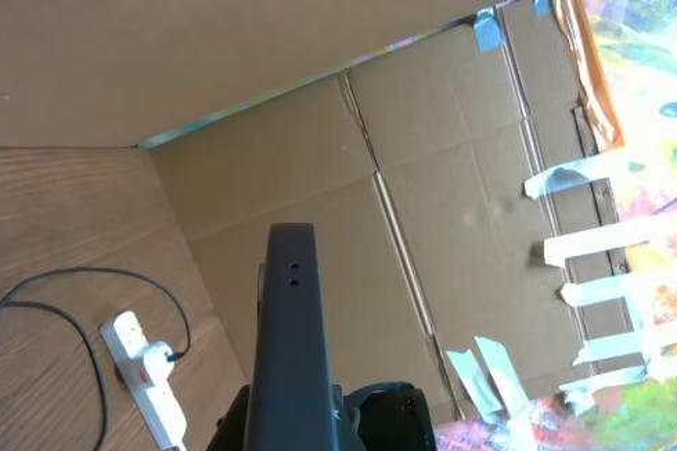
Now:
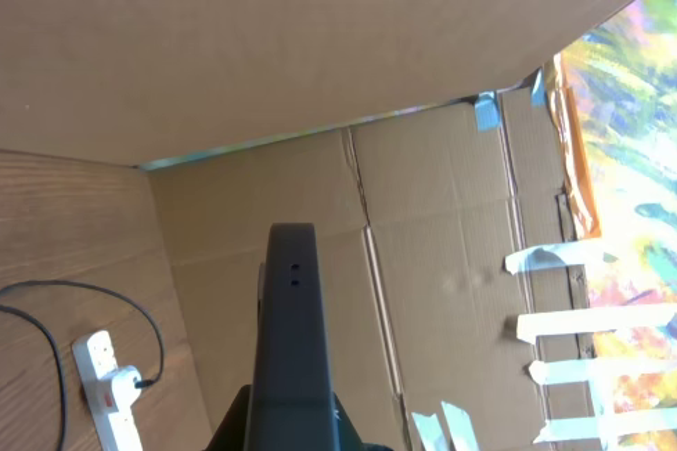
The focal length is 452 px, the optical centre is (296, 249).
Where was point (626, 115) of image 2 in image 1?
[642, 9]
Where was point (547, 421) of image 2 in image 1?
[585, 342]
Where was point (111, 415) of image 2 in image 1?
[149, 390]
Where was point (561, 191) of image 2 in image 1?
[577, 104]
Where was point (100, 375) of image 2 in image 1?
[131, 354]
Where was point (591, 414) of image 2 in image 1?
[630, 329]
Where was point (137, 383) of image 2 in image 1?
[169, 357]
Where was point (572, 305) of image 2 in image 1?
[600, 221]
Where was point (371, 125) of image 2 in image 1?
[367, 64]
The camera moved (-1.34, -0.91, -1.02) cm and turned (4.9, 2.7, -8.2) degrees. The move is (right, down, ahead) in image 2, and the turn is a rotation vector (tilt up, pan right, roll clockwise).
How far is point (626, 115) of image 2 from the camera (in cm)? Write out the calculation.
Match in image 1: (642, 9)
Lens distortion: small
Corrected for the turn = (642, 9) rotated by (-4.9, -2.7, 8.2) degrees = (624, 109)
Shift in y = 109 - 115 = -6 px, too small to triangulate
Estimated depth ≈ 87.2 cm
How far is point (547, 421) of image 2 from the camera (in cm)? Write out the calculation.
Match in image 1: (585, 342)
Lens distortion: small
Corrected for the turn = (585, 342) rotated by (-4.9, -2.7, 8.2) degrees = (544, 419)
Shift in x = 544 - 547 = -3 px, too small to triangulate
Estimated depth ≈ 97.1 cm
